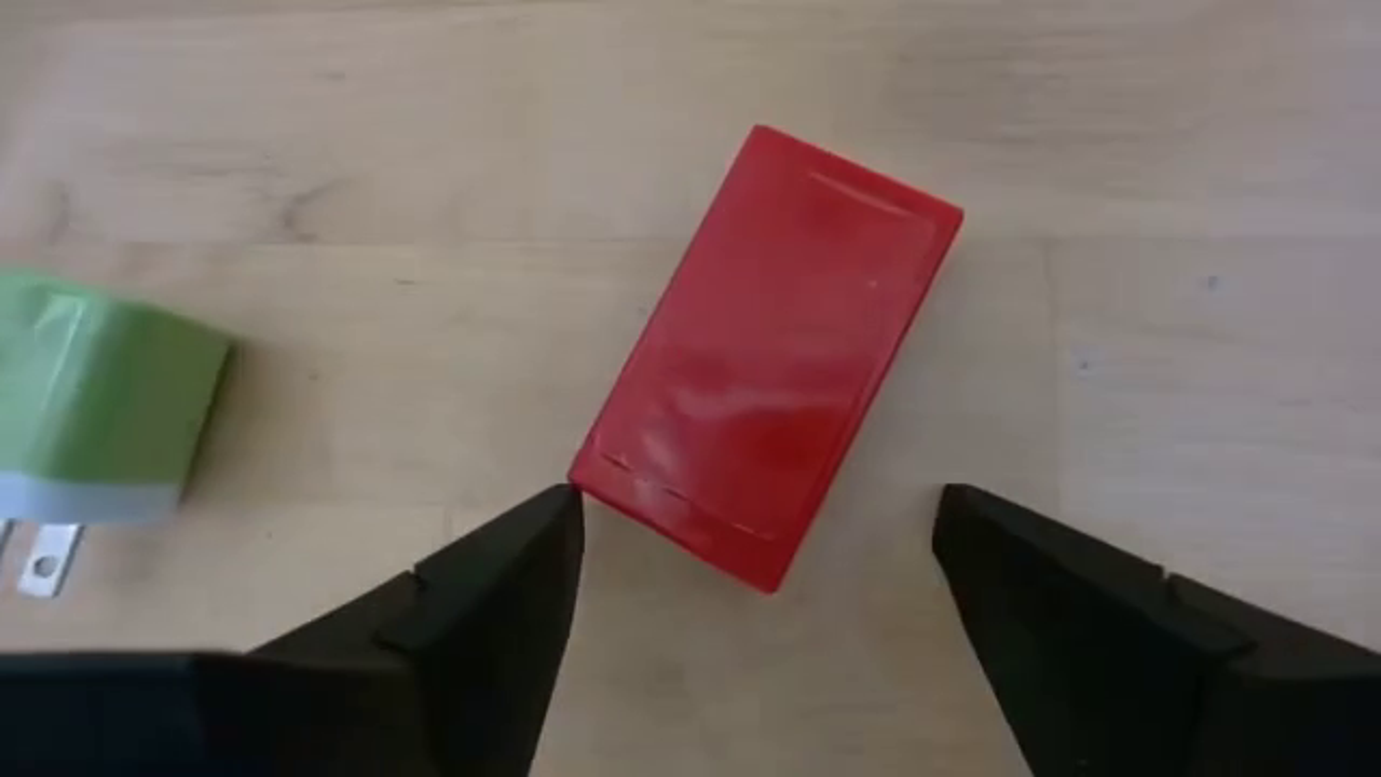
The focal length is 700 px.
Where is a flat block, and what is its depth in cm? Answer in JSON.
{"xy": [769, 352], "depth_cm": 8.8}
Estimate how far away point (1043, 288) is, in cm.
10.4
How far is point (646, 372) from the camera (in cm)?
9.0
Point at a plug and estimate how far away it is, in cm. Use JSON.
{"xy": [98, 415], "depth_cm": 10.0}
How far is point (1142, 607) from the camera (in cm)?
6.6
